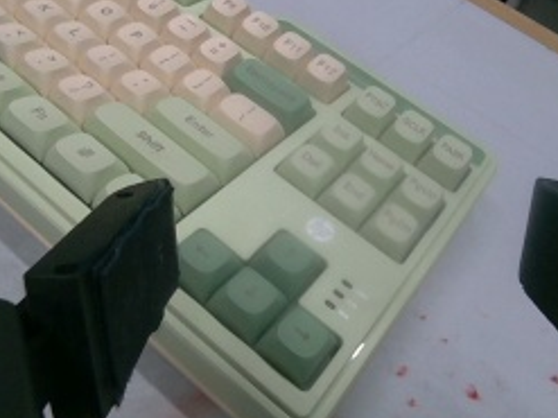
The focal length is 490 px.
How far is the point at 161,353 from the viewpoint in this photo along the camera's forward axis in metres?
0.15

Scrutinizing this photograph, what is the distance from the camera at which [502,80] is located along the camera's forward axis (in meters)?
0.33

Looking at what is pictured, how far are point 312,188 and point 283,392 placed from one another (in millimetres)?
73

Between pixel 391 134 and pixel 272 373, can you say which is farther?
pixel 391 134

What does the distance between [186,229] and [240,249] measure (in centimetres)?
1.9

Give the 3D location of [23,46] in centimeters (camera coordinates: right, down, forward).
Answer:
(-9.5, -6.1, 18.7)

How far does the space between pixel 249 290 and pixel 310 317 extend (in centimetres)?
2.0

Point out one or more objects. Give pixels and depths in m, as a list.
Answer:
- round emblem [319,229]: 0.172 m

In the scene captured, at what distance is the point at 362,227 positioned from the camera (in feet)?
0.58

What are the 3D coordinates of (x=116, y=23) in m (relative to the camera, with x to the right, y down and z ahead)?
(-0.068, -0.078, 0.208)

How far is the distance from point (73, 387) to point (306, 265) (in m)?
0.09

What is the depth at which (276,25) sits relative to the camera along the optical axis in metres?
0.22

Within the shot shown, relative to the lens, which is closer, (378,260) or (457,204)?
(378,260)

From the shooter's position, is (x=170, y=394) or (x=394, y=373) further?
(x=394, y=373)

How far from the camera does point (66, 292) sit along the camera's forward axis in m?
0.07

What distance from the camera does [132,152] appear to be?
16.8 cm

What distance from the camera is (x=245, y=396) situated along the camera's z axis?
137 mm

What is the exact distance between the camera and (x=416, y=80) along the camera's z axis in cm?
29.9
